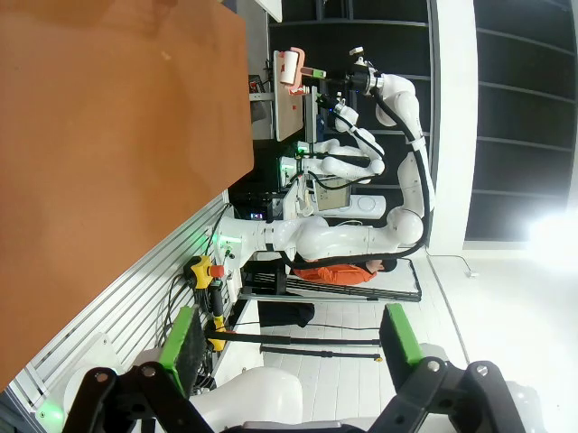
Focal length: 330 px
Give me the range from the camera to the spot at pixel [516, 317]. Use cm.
By my estimate, the spot at pixel [516, 317] is 306 cm from the camera.
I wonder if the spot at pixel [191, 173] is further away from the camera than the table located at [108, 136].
yes
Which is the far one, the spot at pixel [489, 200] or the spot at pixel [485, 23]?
Checking the spot at pixel [489, 200] against the spot at pixel [485, 23], the farther from the camera turns out to be the spot at pixel [489, 200].
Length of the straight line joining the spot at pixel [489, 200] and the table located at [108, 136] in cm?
The distance from the spot at pixel [489, 200] to the table located at [108, 136] is 491 cm.
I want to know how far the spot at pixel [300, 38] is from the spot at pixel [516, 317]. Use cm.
The straight-line distance between the spot at pixel [300, 38] and the spot at pixel [516, 317] is 436 cm.
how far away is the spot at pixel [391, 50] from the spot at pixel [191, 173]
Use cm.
The distance separating the spot at pixel [191, 173] and the spot at pixel [391, 50] is roughly 391 cm.
